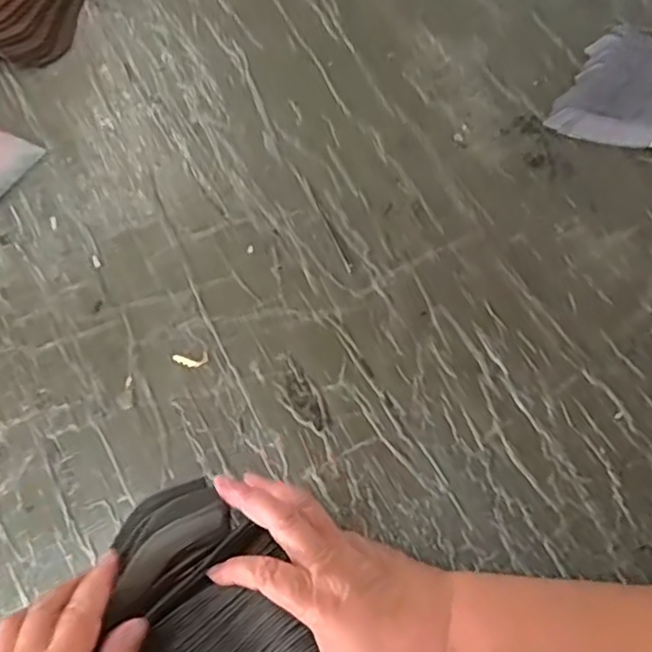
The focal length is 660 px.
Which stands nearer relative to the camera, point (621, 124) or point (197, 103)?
point (621, 124)

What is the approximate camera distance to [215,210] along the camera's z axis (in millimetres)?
580

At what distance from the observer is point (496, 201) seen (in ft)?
1.899

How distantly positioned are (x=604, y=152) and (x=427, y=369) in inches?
10.11

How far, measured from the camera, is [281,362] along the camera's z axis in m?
0.507

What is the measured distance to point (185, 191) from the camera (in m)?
0.592

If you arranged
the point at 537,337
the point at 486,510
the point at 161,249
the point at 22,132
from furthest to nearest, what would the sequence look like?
the point at 22,132
the point at 161,249
the point at 537,337
the point at 486,510

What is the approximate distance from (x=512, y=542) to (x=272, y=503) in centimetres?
16.8

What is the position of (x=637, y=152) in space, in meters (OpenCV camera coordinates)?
(0.267, -0.146, 0.588)

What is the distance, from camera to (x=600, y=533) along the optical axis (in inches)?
17.04

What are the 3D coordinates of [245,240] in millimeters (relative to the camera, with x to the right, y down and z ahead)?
(-68, -70, 565)

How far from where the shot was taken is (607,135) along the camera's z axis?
587 millimetres

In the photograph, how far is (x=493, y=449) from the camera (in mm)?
466

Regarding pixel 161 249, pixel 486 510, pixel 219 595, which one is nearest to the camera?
pixel 219 595

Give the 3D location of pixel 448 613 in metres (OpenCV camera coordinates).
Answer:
(0.069, 0.164, 0.365)

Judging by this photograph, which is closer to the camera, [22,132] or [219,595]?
[219,595]

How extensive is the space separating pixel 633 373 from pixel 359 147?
0.989 feet

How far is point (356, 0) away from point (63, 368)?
47.4 centimetres

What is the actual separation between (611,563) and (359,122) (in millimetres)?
425

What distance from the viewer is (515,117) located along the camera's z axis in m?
0.620

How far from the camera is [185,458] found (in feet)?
1.544

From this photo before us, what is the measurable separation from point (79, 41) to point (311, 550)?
0.570 metres
